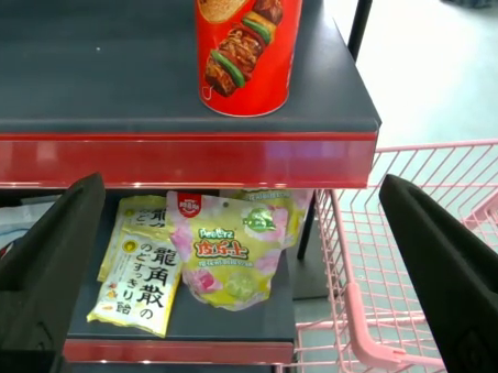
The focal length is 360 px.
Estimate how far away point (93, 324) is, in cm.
58.0
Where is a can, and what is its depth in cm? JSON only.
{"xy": [247, 28], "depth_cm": 20.1}
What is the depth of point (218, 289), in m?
0.555
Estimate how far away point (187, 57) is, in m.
0.308
